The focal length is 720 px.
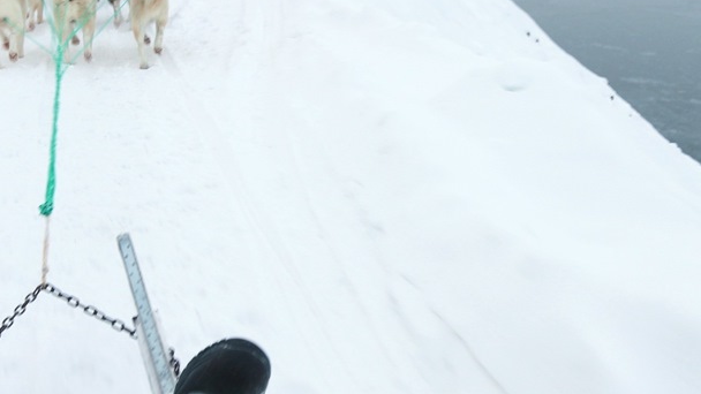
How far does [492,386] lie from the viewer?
8.14ft

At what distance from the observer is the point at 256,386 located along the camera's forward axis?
1.86 metres

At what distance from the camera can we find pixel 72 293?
9.47 ft

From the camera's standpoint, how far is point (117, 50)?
648cm

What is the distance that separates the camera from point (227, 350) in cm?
194

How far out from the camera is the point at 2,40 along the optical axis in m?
6.40

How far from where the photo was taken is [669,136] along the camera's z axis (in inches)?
518

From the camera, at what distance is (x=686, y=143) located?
12947 mm

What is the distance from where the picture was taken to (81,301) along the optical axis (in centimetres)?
283
